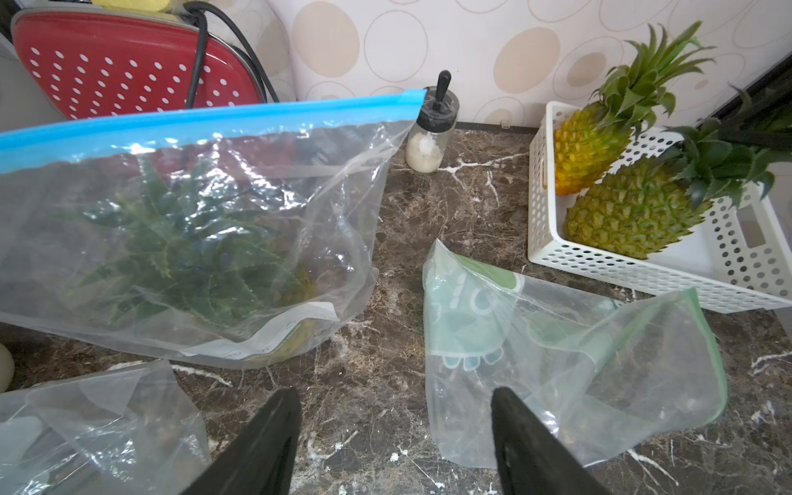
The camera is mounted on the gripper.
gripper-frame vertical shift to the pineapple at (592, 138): Up by 1.6 inches
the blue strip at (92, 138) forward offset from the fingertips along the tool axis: 1.5 inches
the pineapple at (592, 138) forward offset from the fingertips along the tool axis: 13.5 inches
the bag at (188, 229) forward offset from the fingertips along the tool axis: 2.0 inches
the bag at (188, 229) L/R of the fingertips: Left
